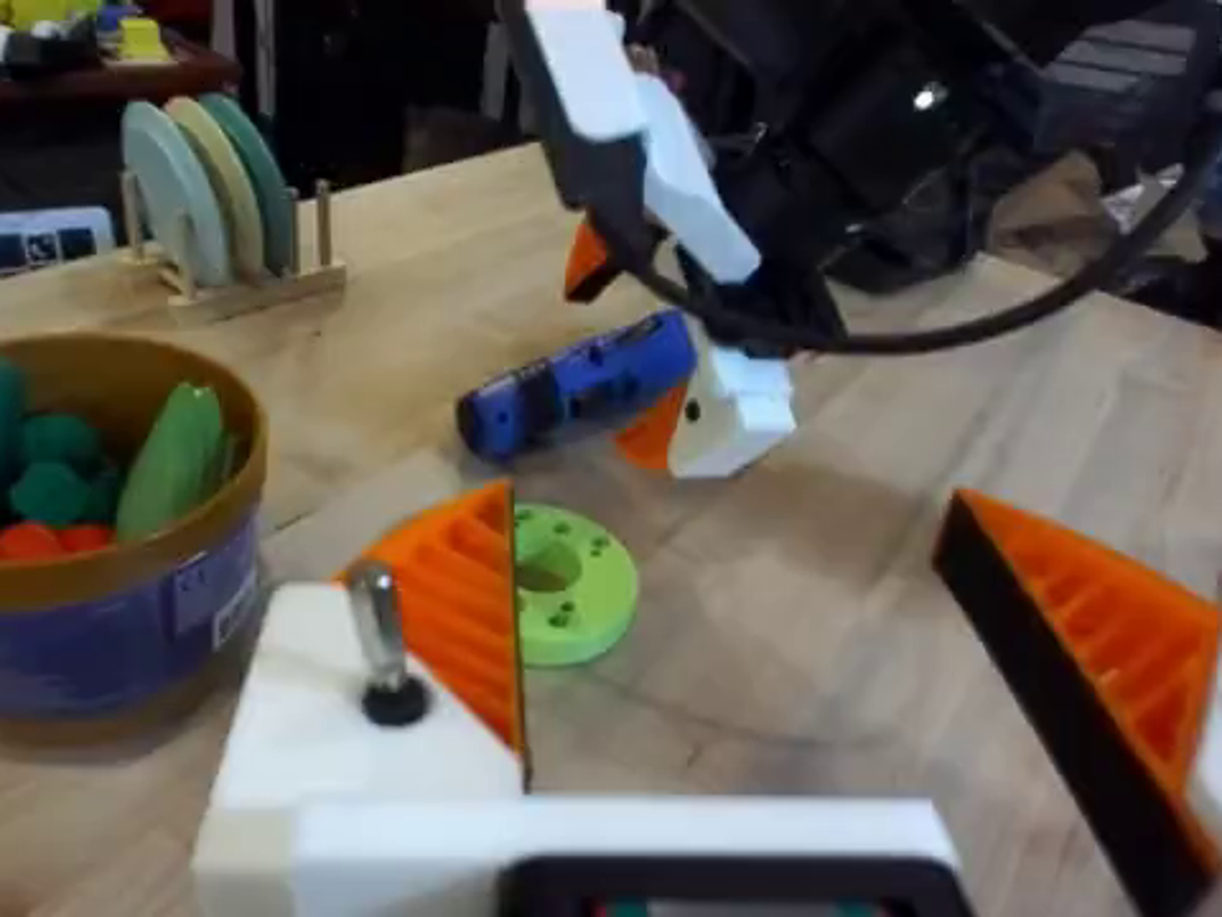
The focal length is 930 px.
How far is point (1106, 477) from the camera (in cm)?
56.8
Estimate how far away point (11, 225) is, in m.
1.474
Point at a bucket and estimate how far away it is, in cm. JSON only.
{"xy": [62, 648], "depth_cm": 28.3}
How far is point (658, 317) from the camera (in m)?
0.560
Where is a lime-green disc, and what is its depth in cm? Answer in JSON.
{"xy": [571, 561], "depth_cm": 41.8}
